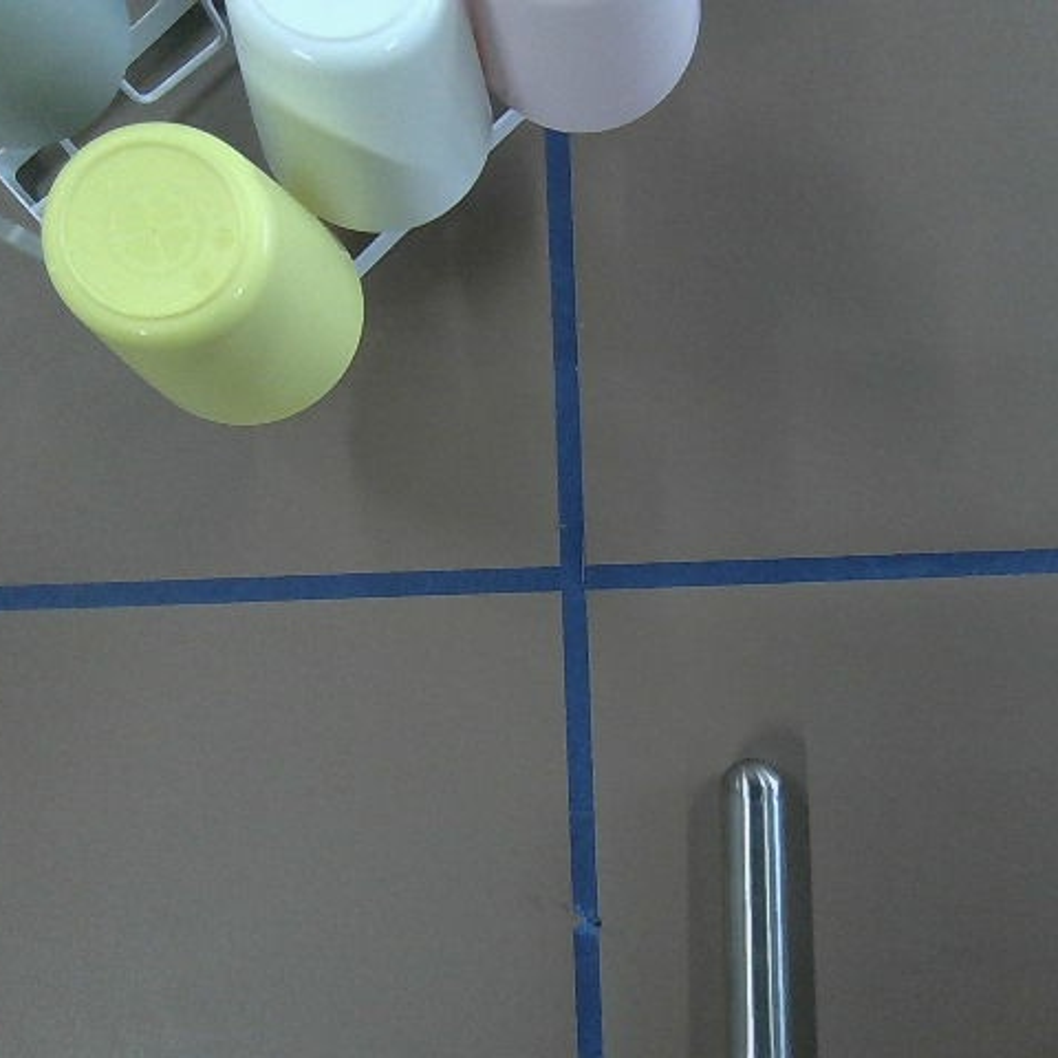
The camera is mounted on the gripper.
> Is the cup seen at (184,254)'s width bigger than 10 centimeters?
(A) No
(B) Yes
(A)
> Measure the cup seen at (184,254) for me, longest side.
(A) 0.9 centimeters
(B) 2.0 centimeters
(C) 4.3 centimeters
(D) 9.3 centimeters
(D)
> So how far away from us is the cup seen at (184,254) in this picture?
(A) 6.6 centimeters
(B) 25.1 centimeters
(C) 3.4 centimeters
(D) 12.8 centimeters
(B)
